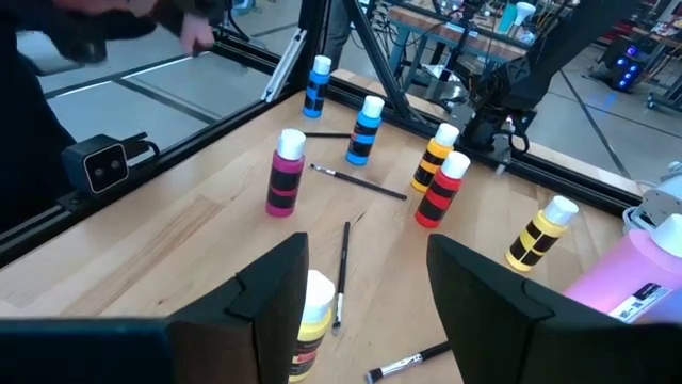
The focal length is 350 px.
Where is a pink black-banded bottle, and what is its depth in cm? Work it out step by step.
Pixel: (288, 156)
Edge pixels: (270, 170), (301, 175)
Apparent size = sqrt((301 - 270)^2 + (175 - 170)^2) = 31 px
Actual size: about 3.2 cm
Depth = focal length * actual size / apparent size = 350 * 3.2 / 31 = 36.1 cm
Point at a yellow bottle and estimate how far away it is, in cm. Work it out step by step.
Pixel: (548, 225)
Edge pixels: (530, 223), (553, 243)
Apparent size = sqrt((553 - 530)^2 + (243 - 223)^2) = 30 px
Actual size: about 3.3 cm
Depth = focal length * actual size / apparent size = 350 * 3.3 / 30 = 38.5 cm
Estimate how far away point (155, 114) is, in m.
1.993
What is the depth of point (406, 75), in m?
2.911
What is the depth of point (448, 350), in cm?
31.5
